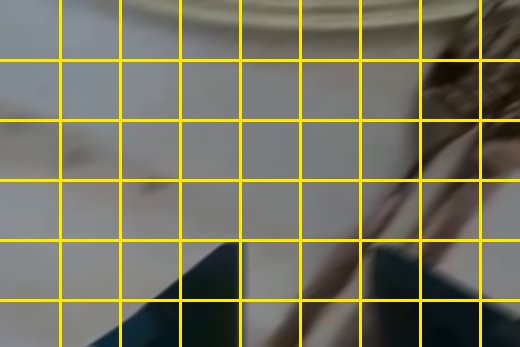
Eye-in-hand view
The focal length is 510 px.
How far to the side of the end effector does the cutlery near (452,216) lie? Right 0.045 m
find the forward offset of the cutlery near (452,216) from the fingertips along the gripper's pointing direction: 0.040 m
